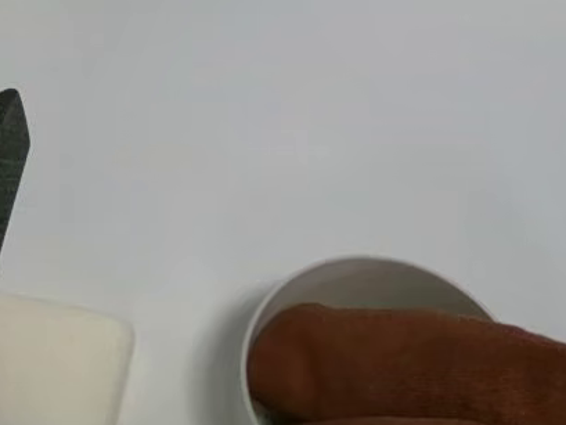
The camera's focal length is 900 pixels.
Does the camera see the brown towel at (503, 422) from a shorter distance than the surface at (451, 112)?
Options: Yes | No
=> Yes
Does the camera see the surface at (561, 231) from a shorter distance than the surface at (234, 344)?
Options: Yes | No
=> No
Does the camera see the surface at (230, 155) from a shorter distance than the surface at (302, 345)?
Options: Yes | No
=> No
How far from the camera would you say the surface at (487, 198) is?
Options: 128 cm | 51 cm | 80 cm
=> 51 cm
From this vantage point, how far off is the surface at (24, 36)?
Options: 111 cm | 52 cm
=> 52 cm
